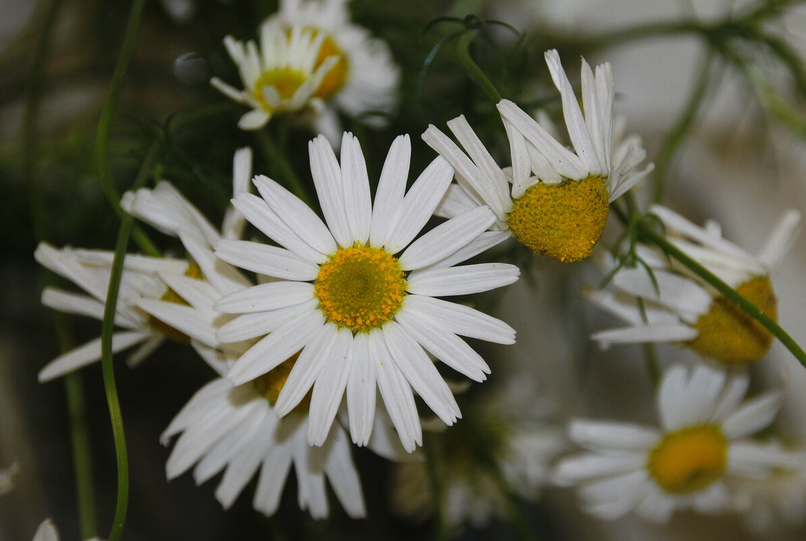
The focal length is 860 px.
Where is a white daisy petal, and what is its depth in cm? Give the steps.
Position in the image: (266, 259)
Edges: (215, 246), (317, 273)
Apparent size = sqrt((317 - 215)^2 + (273 - 246)^2) = 106 px
Actual size: about 1.3 cm
Distance = focal length * actual size / apparent size = 860 * 1.3 / 106 = 10.5 cm
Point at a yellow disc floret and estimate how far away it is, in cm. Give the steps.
Position in the image: (562, 217)
Edges: (512, 232), (608, 204)
Apparent size = sqrt((608 - 512)^2 + (232 - 204)^2) = 100 px
Actual size: about 1.2 cm
Distance = focal length * actual size / apparent size = 860 * 1.2 / 100 = 10.3 cm
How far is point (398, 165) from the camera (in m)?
0.11
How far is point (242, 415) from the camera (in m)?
0.12
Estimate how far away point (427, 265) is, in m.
0.11
